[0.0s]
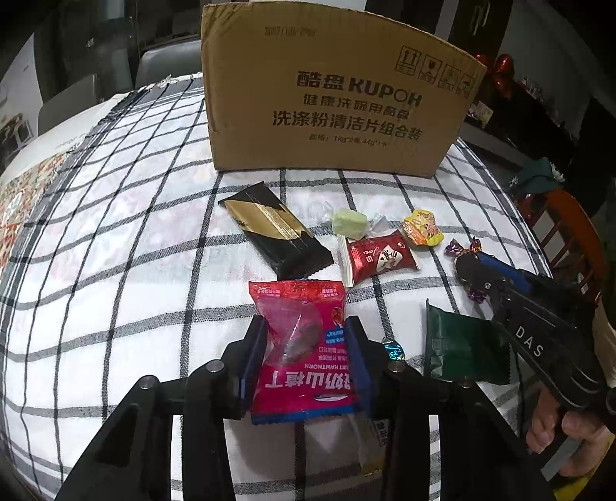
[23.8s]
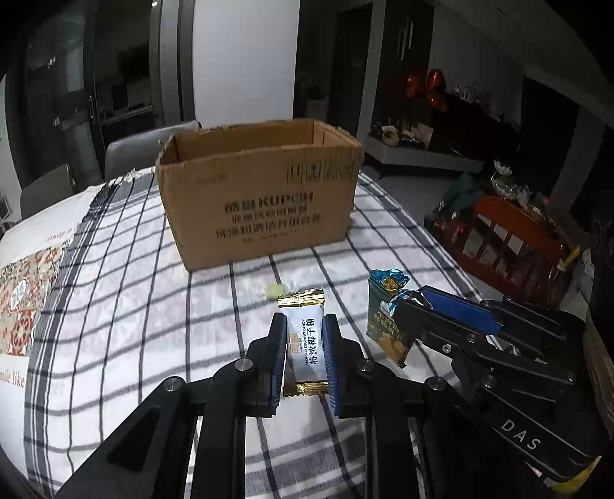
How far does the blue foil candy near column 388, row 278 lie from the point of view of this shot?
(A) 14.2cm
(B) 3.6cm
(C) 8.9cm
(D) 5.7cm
A
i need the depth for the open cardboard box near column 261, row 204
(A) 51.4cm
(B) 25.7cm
B
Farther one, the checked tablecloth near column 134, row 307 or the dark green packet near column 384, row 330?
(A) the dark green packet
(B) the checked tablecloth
B
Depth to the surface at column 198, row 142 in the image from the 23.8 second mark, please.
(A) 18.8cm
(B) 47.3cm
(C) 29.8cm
C
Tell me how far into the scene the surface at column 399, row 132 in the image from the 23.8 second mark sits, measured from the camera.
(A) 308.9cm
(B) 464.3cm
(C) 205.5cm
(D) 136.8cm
C
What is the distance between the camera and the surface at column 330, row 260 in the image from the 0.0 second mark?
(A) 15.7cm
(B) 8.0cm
A
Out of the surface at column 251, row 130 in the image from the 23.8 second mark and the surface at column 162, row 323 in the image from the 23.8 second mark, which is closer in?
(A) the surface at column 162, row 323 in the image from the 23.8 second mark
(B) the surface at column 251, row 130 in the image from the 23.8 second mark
A
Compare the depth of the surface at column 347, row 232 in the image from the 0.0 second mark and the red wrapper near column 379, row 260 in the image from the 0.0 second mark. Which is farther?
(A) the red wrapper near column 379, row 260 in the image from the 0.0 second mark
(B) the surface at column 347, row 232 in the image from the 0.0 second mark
B
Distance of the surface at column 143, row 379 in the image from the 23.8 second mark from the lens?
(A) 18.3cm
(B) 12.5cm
A
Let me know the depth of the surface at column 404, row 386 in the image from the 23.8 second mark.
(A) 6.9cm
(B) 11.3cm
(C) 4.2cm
A
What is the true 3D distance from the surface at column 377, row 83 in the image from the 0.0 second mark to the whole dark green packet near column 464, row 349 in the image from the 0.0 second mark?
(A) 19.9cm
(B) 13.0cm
A
